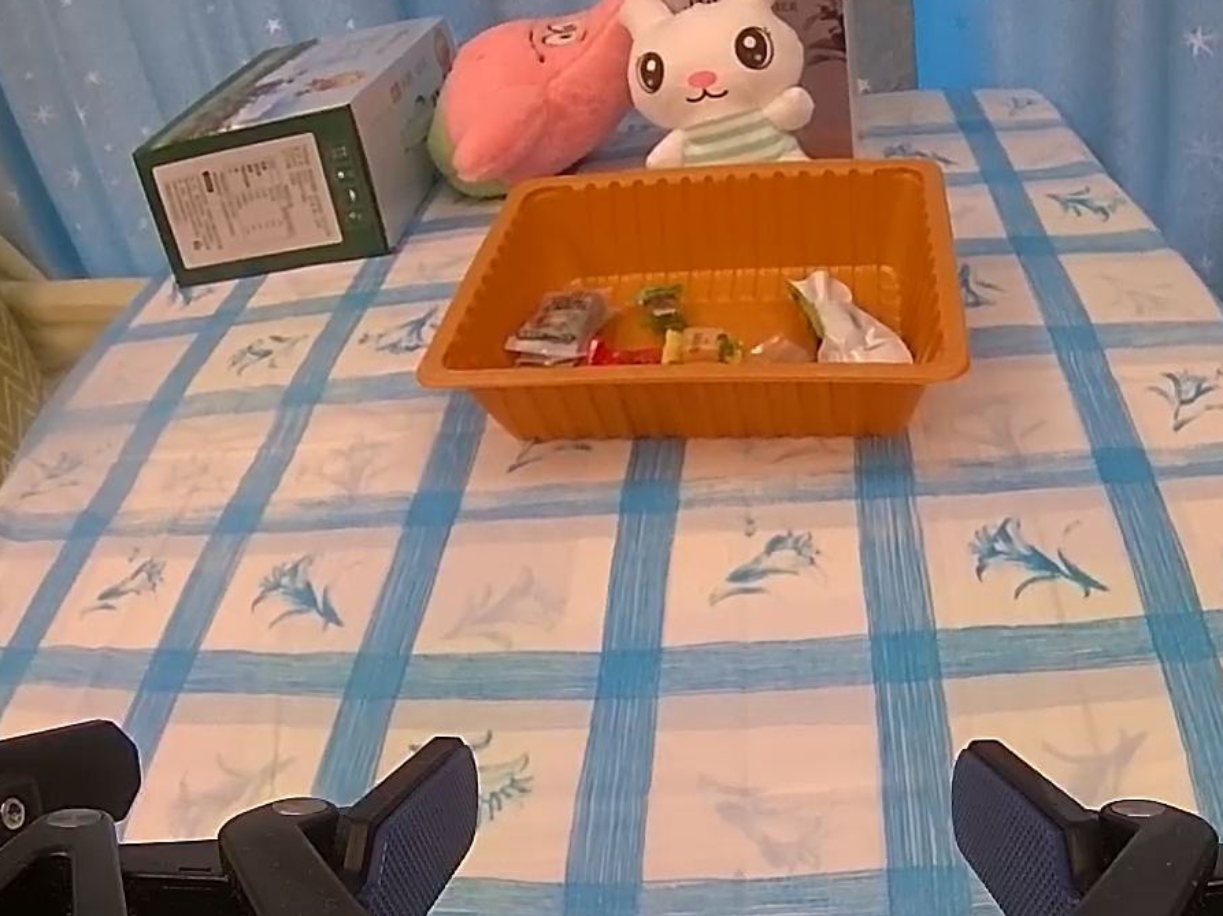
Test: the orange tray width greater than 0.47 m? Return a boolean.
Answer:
false
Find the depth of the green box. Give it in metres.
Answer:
0.689
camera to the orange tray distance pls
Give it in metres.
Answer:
0.630
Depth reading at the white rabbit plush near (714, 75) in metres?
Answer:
0.636
